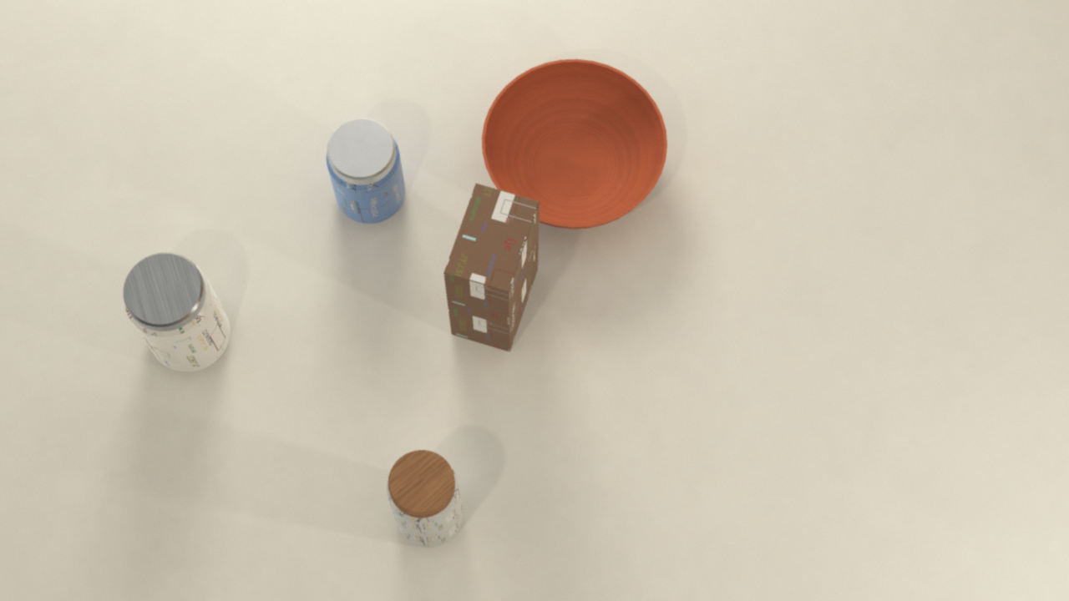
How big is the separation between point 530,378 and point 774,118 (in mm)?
363

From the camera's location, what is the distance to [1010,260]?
5.065ft

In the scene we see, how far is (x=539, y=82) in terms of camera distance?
1.56m

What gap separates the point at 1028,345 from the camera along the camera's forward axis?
59.62 inches

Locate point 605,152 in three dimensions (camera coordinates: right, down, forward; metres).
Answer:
(0.069, -0.145, 1.575)

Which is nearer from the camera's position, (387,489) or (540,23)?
(387,489)

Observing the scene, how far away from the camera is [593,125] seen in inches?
62.33

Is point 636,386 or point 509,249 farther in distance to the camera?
point 636,386

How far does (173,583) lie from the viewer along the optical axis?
143.2cm

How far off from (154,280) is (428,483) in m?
0.30

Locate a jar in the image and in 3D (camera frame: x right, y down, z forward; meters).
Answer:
(366,170), at (-0.152, -0.118, 1.457)

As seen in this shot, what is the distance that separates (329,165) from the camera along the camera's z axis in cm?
147.8

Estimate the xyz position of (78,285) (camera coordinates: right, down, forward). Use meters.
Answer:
(-0.434, -0.014, 1.528)

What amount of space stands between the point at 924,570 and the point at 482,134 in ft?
1.87

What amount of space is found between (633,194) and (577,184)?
2.35 inches

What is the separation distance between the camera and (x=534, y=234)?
1.42 m

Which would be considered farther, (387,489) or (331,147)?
(331,147)

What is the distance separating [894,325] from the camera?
1520mm

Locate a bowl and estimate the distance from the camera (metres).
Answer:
(575,142), 1.579 metres
